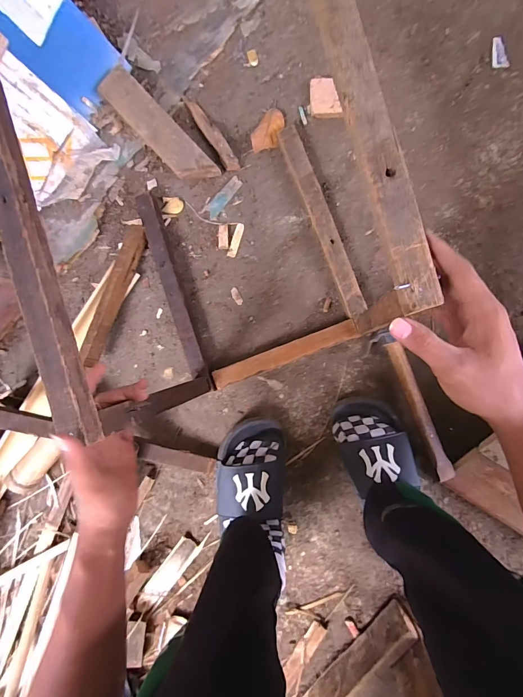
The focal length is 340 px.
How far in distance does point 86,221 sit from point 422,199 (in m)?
0.572

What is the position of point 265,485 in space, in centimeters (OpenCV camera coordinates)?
(0.6, 20.7, 50.9)

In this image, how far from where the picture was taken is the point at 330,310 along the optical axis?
57.1 cm

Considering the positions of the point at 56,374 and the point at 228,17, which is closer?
the point at 56,374

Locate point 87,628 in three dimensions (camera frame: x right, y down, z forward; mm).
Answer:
(-150, 242, 292)

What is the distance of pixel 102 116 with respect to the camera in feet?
1.927

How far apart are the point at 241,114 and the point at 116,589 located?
690 millimetres

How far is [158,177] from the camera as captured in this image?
59.1 cm

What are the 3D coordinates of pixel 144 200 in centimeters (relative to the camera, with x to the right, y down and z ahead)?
(-19.3, -24.4, 55.8)

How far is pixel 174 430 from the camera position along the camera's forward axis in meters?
0.575

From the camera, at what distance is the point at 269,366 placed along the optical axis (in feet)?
1.822

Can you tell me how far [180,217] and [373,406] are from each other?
45.3 centimetres

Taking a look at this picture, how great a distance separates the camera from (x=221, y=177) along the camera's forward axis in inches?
22.78

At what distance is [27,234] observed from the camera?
29.8 centimetres

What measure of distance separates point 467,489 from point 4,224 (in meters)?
0.672

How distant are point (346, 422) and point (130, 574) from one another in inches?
16.92

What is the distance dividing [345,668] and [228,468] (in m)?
0.364

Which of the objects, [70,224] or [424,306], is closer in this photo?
[424,306]

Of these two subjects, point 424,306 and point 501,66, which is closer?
point 424,306

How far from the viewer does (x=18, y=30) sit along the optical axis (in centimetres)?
50.8

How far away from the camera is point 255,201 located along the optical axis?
22.78 inches
